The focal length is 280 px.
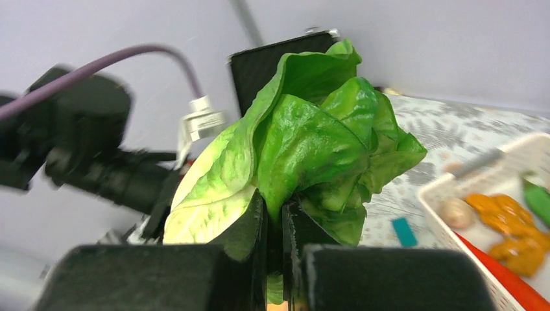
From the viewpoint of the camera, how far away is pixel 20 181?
0.235m

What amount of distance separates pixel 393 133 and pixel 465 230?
0.388m

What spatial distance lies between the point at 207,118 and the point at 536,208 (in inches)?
18.68

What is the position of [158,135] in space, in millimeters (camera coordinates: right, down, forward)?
(-348, -67, 816)

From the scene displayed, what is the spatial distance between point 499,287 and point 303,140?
0.345 m

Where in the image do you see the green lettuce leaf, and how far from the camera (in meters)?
(304, 139), 0.112 meters

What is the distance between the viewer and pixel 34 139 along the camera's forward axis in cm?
23.2

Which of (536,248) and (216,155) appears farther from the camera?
(536,248)

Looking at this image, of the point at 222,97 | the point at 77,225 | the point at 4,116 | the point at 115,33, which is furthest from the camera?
the point at 222,97

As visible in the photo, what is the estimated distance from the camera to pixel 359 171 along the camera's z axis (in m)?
0.125

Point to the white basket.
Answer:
(433, 183)

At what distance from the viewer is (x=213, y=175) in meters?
0.133

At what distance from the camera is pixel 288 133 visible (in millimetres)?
113

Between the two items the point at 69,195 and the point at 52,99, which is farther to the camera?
the point at 69,195

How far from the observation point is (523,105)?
0.549m

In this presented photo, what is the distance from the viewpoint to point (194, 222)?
0.435 feet

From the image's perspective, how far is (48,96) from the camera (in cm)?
20.4

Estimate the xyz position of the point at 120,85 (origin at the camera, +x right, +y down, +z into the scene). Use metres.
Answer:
(-0.139, -0.065, 0.245)

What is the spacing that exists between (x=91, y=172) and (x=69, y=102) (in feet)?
0.242
